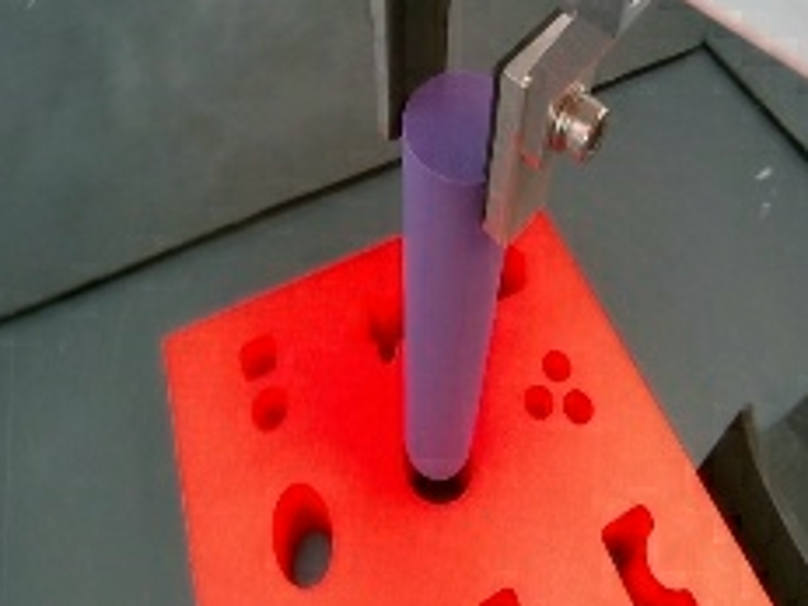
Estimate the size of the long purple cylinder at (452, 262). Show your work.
Actual size ≈ 14.3 cm
Edges: (452, 75), (452, 474)
Apparent size = 474 − 75 = 399 px
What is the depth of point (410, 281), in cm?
17.1
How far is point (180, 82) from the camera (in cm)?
37.5
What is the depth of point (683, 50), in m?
0.51
